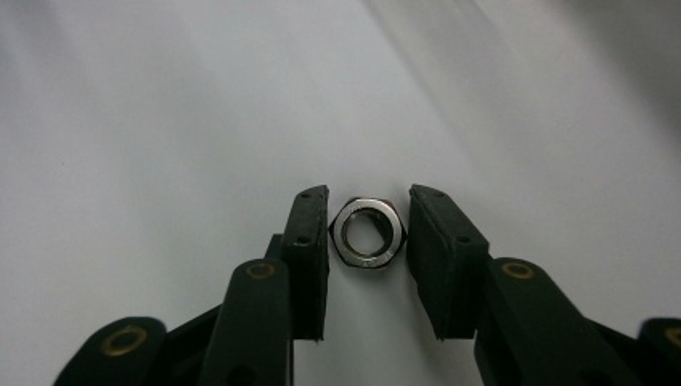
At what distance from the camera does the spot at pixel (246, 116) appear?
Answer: About 5.0 inches.
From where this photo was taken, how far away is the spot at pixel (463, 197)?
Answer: About 4.5 inches.
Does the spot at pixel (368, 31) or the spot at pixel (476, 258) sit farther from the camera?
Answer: The spot at pixel (368, 31).
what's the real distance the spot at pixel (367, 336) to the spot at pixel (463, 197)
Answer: About 2.2 inches.
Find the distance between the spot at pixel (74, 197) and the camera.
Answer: About 5.0 inches.
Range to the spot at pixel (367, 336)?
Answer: About 4.4 inches.
